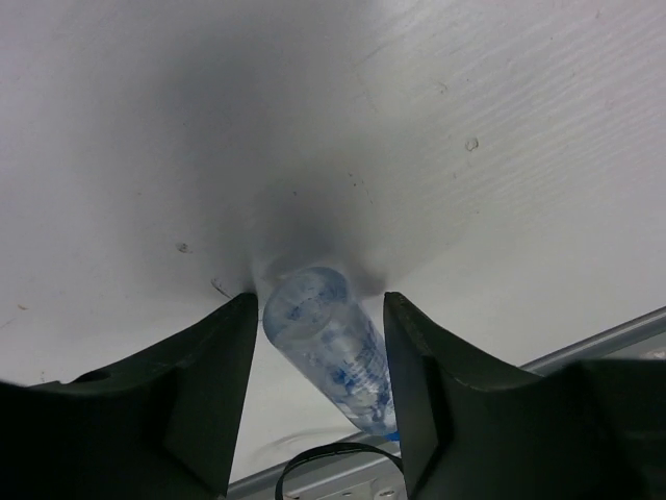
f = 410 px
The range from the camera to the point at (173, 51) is 3.6 inches.
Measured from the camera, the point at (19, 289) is 5.2 inches away.
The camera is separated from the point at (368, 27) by 3.7 inches.
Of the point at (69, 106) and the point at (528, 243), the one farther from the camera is the point at (528, 243).
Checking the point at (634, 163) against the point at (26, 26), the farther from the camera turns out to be the point at (634, 163).
